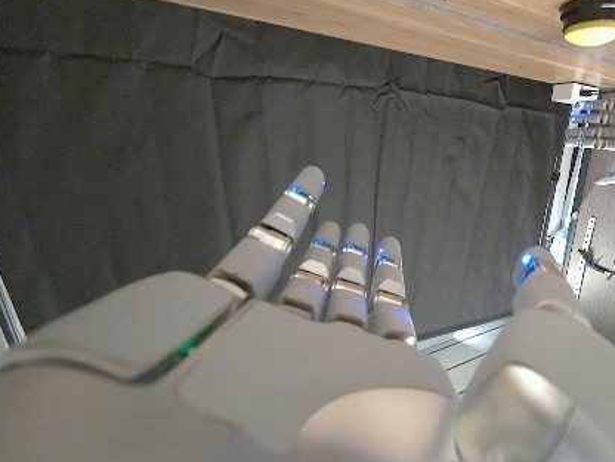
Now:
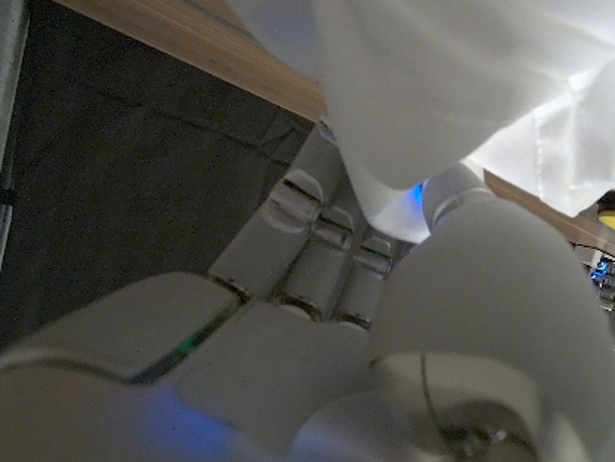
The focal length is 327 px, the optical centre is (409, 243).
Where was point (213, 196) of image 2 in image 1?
[167, 134]
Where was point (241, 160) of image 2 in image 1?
[180, 86]
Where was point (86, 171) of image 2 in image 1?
[24, 144]
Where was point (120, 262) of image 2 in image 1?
[106, 228]
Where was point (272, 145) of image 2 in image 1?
[206, 59]
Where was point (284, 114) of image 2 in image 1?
[206, 18]
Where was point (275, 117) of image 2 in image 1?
[198, 23]
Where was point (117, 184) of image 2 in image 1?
[63, 149]
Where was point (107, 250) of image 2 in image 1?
[88, 220]
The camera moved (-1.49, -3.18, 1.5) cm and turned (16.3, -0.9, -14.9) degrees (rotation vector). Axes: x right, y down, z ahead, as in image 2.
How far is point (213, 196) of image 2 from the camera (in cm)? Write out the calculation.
Match in image 1: (167, 134)
Lens distortion: small, but non-square pixels can throw off triangulation
Depth ≈ 68.4 cm
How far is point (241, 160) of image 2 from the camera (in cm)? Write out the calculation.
Match in image 1: (180, 86)
Lens distortion: small, but non-square pixels can throw off triangulation
Depth ≈ 68.4 cm
